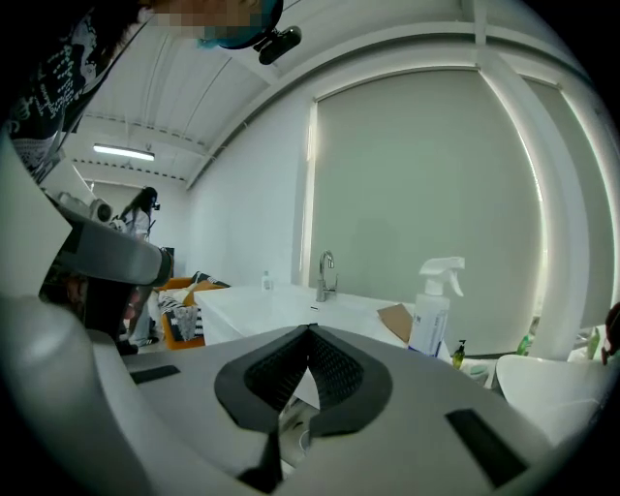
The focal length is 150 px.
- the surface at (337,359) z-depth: 7.2 cm
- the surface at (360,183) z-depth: 84.5 cm
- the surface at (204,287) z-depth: 123.5 cm
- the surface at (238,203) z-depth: 138.3 cm
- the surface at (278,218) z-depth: 101.5 cm
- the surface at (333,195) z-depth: 95.5 cm
